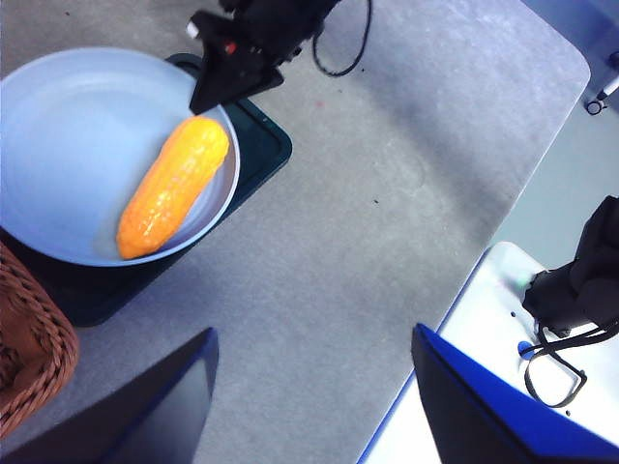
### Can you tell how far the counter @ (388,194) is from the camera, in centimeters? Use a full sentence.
Along the camera's viewing axis, the counter @ (388,194) is 49.1cm out.

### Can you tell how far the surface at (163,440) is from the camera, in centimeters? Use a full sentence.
The distance between the lens and the surface at (163,440) is 8.9cm.

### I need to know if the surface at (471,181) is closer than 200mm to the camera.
No

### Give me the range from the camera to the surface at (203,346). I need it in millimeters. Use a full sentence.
The camera sees the surface at (203,346) at a depth of 108mm.

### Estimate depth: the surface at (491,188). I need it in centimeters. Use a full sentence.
Looking through the camera, the surface at (491,188) is about 54.6cm away.

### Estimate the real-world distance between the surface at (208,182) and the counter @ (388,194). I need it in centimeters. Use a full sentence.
The surface at (208,182) and the counter @ (388,194) sit about 20.3cm from each other.

